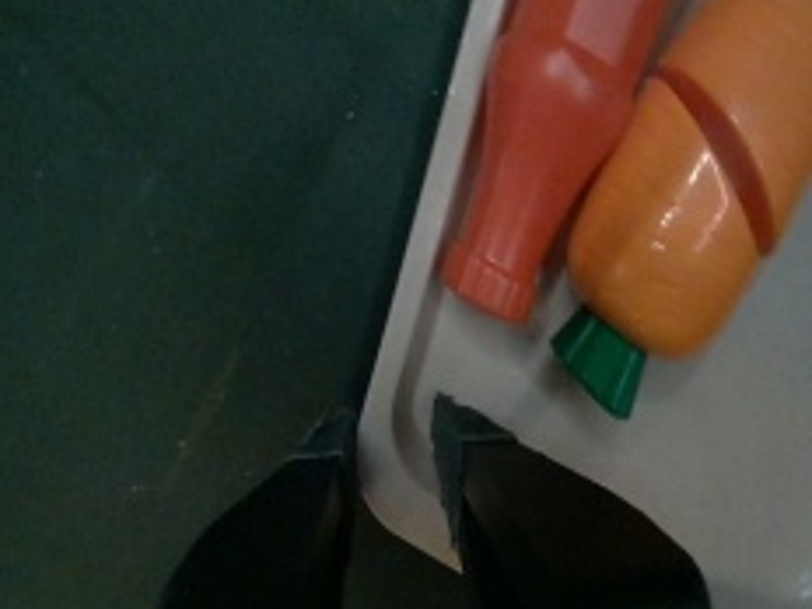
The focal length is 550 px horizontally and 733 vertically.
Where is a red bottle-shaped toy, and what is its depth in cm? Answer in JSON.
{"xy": [565, 99], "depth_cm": 10.9}
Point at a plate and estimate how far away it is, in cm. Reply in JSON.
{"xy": [722, 484], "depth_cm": 14.4}
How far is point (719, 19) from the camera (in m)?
0.105
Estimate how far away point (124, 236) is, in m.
0.139
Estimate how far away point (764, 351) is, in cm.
13.8
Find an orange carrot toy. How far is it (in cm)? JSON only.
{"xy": [705, 169], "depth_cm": 10.6}
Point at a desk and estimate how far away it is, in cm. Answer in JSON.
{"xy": [127, 239], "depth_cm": 13.9}
